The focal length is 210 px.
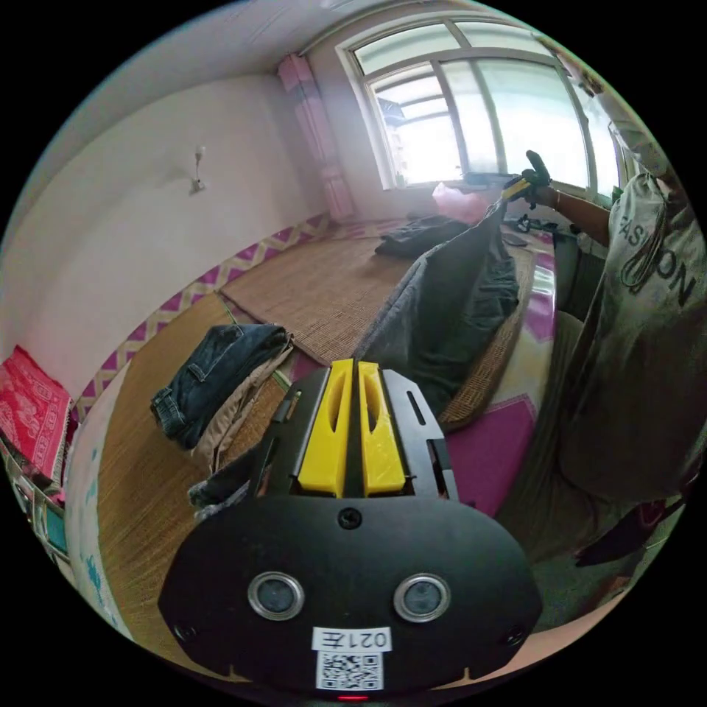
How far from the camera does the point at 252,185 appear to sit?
56.86 inches

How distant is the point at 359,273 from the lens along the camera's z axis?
2.804ft

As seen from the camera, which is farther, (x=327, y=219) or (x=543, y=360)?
(x=327, y=219)

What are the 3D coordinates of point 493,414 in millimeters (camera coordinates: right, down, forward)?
(235, 96, 312)

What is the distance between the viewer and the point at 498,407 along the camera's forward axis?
0.32m

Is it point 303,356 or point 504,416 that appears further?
point 303,356

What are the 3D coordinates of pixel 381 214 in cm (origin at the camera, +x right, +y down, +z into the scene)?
(24.1, -143.5, 177.6)

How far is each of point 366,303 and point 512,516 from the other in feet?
2.10

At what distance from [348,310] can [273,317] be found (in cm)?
31.1

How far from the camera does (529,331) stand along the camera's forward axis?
411 mm

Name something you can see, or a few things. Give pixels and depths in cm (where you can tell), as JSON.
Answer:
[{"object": "window", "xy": [479, 103]}, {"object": "woven mat", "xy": [324, 287], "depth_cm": 84.2}, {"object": "person", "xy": [641, 331]}, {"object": "gray jeans", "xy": [450, 309]}]

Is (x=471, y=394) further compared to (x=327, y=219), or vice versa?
(x=327, y=219)

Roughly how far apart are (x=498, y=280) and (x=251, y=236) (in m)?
2.12

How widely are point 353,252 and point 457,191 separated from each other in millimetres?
795

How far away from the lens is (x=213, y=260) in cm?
154.4

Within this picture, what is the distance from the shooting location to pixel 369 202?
1755 millimetres

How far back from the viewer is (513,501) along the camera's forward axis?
20.9 cm

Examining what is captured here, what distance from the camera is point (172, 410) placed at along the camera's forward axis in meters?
0.37
